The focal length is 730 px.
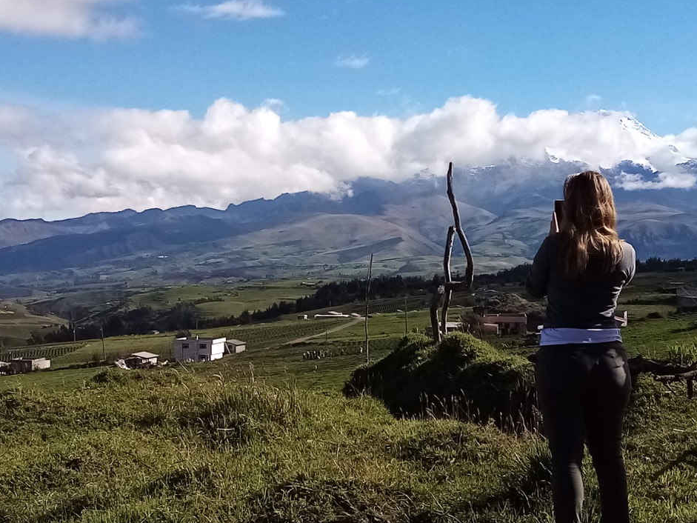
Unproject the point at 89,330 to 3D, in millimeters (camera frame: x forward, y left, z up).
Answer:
(79041, 28231, -7547)

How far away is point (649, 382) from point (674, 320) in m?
6.62

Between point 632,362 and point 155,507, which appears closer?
point 155,507

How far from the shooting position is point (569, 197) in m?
4.11

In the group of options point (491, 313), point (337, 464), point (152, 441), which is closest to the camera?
point (337, 464)

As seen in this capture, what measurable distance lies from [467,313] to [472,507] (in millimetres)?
21170

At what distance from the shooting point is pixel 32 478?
20.3 feet

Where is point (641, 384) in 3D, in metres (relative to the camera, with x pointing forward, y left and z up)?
(7.46, -2.98, -1.25)

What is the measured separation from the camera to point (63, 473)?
6.26 metres

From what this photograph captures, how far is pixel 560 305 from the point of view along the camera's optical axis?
4.06 metres

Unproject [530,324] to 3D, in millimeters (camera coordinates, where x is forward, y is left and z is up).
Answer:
(19166, -4764, -1639)

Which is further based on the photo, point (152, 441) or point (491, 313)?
point (491, 313)

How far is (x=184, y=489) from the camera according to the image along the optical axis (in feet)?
17.4

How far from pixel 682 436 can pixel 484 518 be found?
251cm

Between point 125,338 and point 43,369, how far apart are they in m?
31.8

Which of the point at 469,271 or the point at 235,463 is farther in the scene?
the point at 469,271

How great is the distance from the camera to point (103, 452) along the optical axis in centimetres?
684

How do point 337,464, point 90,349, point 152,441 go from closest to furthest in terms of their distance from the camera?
point 337,464 < point 152,441 < point 90,349

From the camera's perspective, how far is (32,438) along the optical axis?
7.84 meters

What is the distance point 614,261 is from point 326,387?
916cm

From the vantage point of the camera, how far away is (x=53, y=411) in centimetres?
864

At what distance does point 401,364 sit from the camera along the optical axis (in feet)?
38.8

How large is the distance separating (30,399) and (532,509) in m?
6.60
